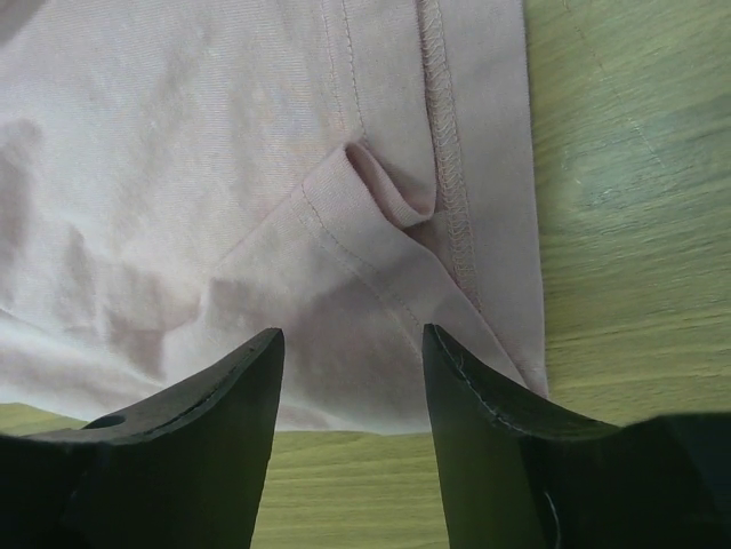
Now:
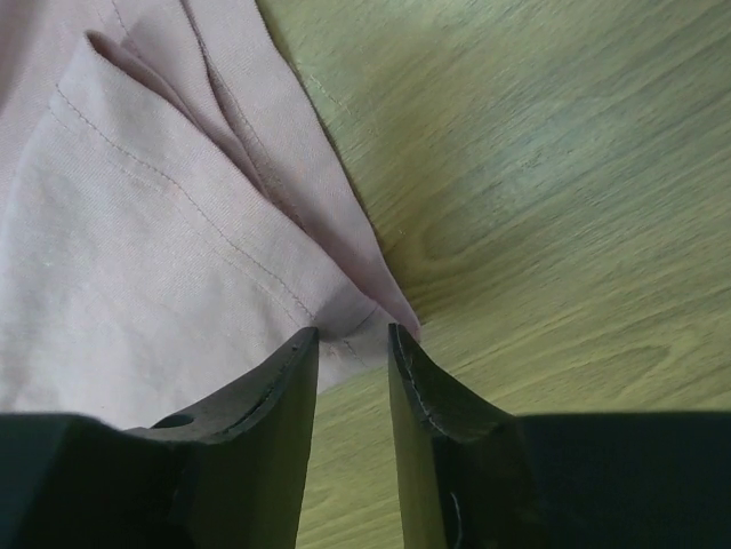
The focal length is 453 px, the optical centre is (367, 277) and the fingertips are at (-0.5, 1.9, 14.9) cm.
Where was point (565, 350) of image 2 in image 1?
[694, 354]
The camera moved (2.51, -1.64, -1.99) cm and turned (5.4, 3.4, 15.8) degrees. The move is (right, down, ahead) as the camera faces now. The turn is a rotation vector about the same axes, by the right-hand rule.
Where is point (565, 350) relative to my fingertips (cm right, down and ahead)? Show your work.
Same point in image 1: (694, 354)
Lens distortion: small
Without the rotation = (694, 354) rotated by (-5.4, -3.4, -15.8) degrees = (672, 308)
Parallax in x = 672 − 565 = 107 px
Pixels from centre = 672 − 367 = 305 px
Depth = (focal length × move right − pixels from centre × move ahead) / parallax = (453 × 2.51 − 305 × (-1.99)) / 107 = (1137.03 − (-606.95)) / 107 = 1743.98 / 107 = 16.3 cm
Right of the camera = (x − centre x) × depth / focal length = (565 − 367) × 16.3 / 453 = 7.1 cm
Down from the camera = (y − centre y) × depth / focal length = (350 − 277) × 16.3 / 453 = 2.6 cm
Offset = (right, down, depth) − fingertips = (7.1, 2.6, 16.3) − (-0.5, 1.9, 14.9) = (7.6, 0.7, 1.4) cm
Between the fingers? no
